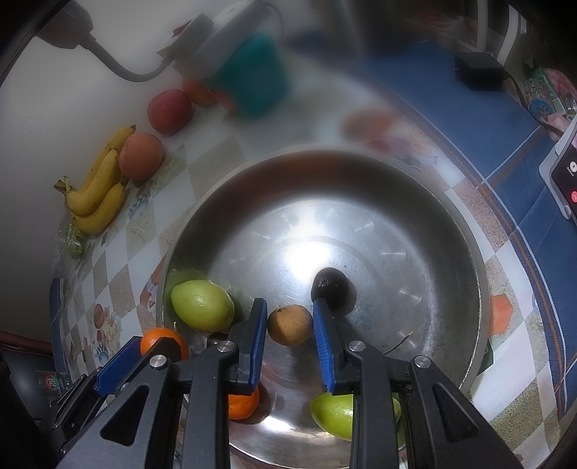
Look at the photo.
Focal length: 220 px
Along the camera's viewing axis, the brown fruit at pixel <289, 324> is 12cm out.
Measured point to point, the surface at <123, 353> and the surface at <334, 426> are 15cm apart.
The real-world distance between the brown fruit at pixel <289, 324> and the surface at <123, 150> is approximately 32cm.
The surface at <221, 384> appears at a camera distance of 6cm.
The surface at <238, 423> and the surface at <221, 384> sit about 12cm from each other.
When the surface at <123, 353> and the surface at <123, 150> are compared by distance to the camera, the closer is the surface at <123, 353>.
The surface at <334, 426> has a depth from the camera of 10cm.
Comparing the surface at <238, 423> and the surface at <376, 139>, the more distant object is the surface at <376, 139>.
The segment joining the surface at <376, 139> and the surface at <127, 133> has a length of 36cm.
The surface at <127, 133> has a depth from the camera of 25cm.
